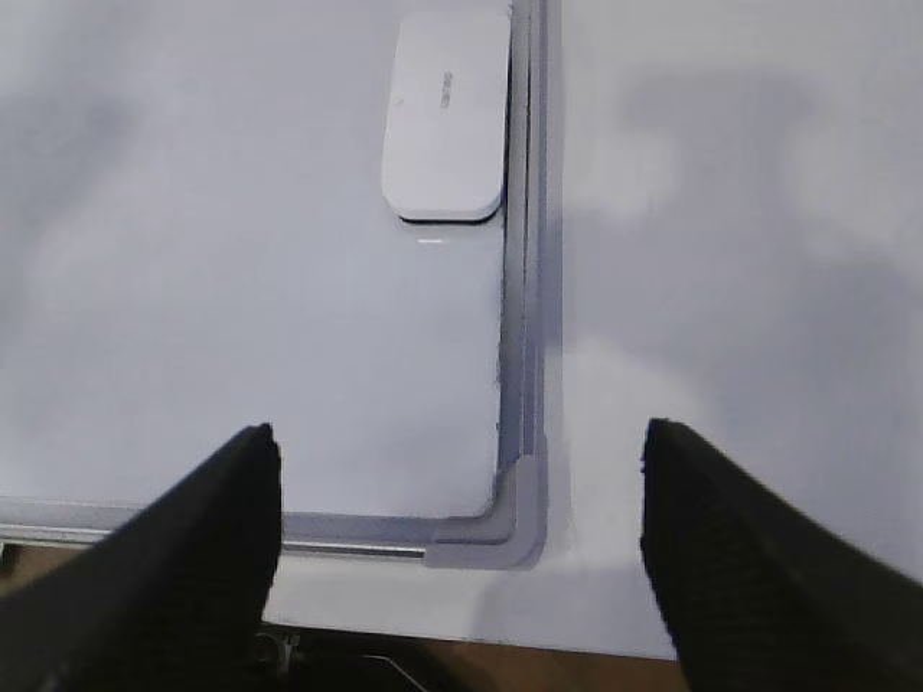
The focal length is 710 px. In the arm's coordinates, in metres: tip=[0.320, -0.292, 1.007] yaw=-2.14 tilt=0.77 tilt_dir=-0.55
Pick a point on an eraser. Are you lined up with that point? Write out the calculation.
Eraser: pixel (449, 114)
Where the gripper would land if lowered vertically: (458, 530)
Error right in the picture ≈ -0.004 m
Error up in the picture ≈ 0.208 m
Picture right, in the arm's axes = (cos(yaw), sin(yaw)) = (cos(-2.14), sin(-2.14)) = (-0.539, -0.842)
Picture up, in the arm's axes = (-sin(yaw), cos(yaw)) = (0.842, -0.539)
Move = error right × picture right + error up × picture up = -0.004 × (-0.539, -0.842) + 0.208 × (0.842, -0.539) = (0.177, -0.109) m
Target = tip + move = (0.320, -0.292) + (0.177, -0.109) = (0.497, -0.401) m
Distance to move = √(0.177² + (-0.109)²) = 0.208 m
Lined up (within 0.02 m)? 0.208 ≥ 0.02, so no
